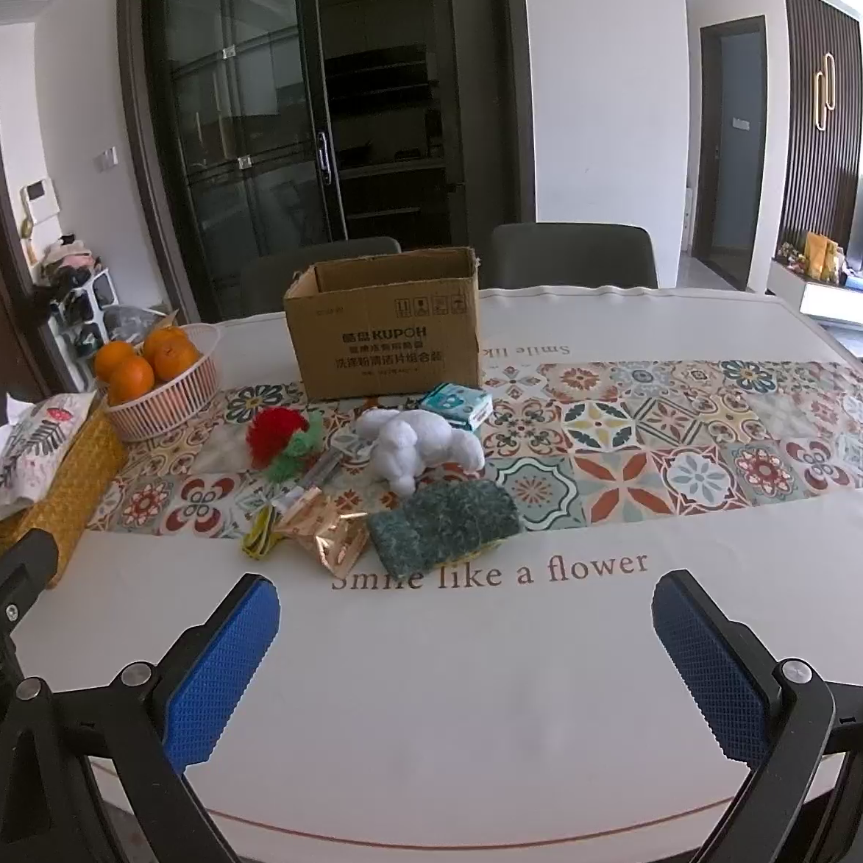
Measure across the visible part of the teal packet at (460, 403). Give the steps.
Actual span ≈ 7.4 cm
Edges: (433, 390), (488, 417)
Apparent span = √((488 − 433)² + (417 − 390)²) = 61 px
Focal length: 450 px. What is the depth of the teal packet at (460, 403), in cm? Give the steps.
Distance from the camera = focal length × actual span ÷ apparent span = 450 × 7.4 ÷ 61 = 54.6 cm
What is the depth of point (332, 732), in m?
0.272
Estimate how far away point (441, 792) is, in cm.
23.8
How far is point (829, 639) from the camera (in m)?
0.274
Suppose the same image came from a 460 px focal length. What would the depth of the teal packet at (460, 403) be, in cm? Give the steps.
Distance from the camera = focal length × actual span ÷ apparent span = 460 × 7.4 ÷ 61 = 55.8 cm
